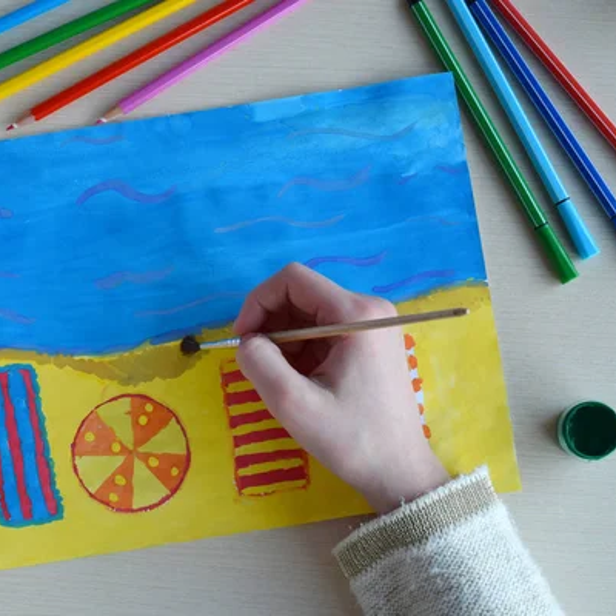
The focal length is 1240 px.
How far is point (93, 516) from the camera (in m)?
0.61
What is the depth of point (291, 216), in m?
0.63
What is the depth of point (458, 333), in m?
0.63
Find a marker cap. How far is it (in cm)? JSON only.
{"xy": [578, 231], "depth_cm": 63.1}
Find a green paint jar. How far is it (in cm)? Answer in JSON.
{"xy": [590, 430], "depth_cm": 62.3}
